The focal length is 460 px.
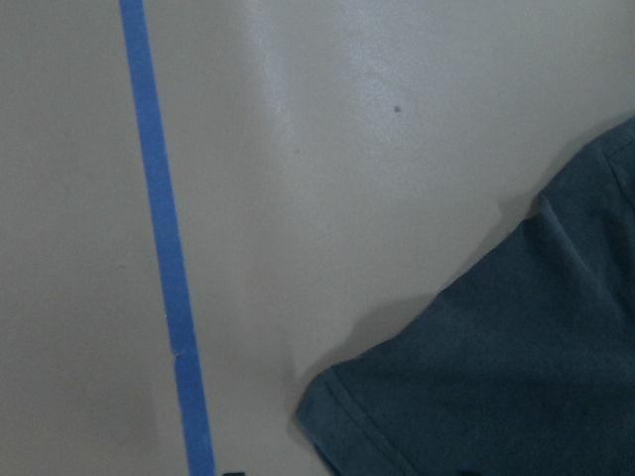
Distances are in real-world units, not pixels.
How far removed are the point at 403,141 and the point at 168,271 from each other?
0.13 metres

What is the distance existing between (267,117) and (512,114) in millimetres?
139

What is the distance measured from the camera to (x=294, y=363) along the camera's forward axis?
199 mm

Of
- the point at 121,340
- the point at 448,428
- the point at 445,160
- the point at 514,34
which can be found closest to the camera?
the point at 121,340

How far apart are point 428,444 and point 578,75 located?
230mm

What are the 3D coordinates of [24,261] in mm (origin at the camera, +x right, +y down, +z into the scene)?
(-112, 8, 176)

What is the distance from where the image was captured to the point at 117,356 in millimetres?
179

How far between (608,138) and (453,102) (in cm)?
9.8

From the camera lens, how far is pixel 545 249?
0.24 metres

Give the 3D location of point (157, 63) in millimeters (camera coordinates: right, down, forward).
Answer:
(-71, -78, 204)

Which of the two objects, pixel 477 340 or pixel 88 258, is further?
pixel 477 340

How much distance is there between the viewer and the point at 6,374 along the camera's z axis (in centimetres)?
16.8

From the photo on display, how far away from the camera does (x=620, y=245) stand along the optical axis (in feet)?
0.83

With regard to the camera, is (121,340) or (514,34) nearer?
(121,340)

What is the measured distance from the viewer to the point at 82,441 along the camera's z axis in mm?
171

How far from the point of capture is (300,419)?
0.630ft

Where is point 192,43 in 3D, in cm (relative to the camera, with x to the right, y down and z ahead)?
(-5.7, -9.0, 21.0)

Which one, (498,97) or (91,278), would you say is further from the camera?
(498,97)

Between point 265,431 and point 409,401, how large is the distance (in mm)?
65

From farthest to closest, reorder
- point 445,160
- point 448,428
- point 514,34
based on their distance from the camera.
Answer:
point 514,34, point 445,160, point 448,428

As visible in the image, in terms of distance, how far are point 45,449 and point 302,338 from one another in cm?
10.4

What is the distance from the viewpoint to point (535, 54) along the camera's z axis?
0.27 metres

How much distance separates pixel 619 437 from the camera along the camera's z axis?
0.759 feet
